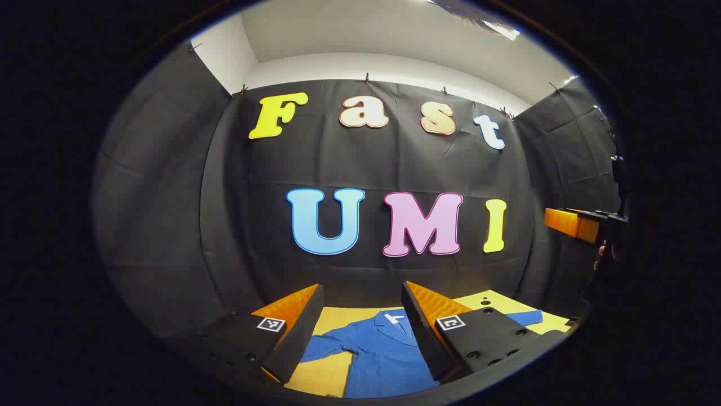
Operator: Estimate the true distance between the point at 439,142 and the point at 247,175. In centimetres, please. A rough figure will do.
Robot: Approx. 100 centimeters.
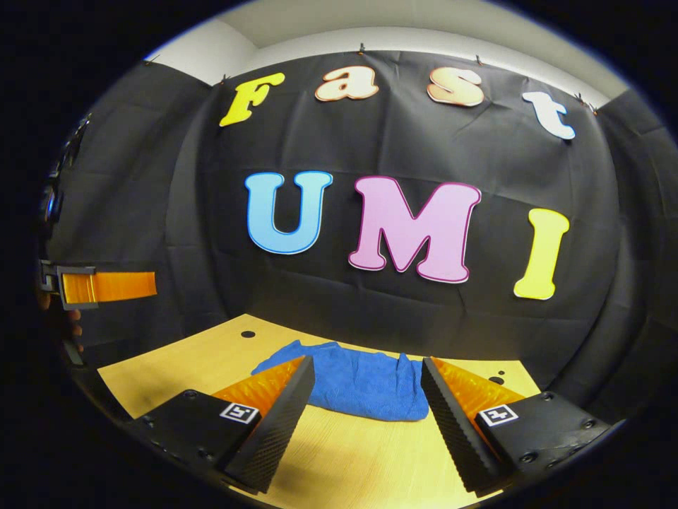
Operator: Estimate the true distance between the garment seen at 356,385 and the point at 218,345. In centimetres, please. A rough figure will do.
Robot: Approx. 47 centimeters.
